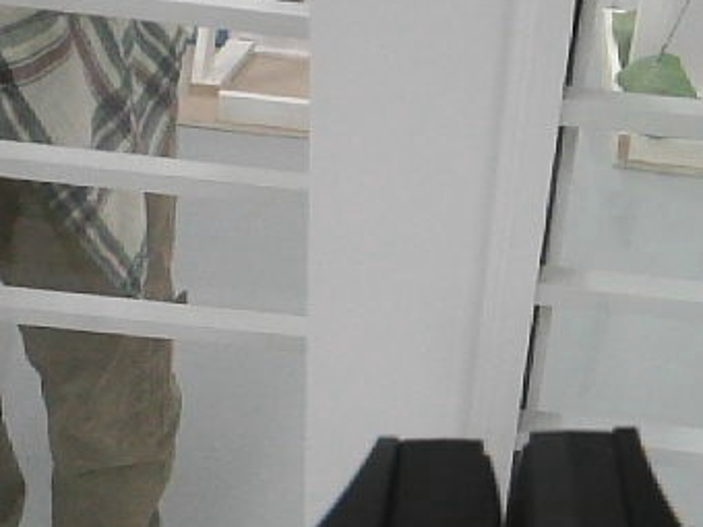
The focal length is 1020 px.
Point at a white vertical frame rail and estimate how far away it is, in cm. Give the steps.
Pixel: (416, 102)
Opposite edges: (310, 154), (552, 158)
Size in pixels = sqrt((552 - 310)^2 + (158 - 154)^2) = 242 px
Physical size: about 8.0 cm
Distance from the camera = focal length * physical size / size in pixels = 1020 * 8.0 / 242 = 33.7 cm
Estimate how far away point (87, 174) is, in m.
0.46
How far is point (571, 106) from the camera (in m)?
0.33
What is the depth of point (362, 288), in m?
0.35
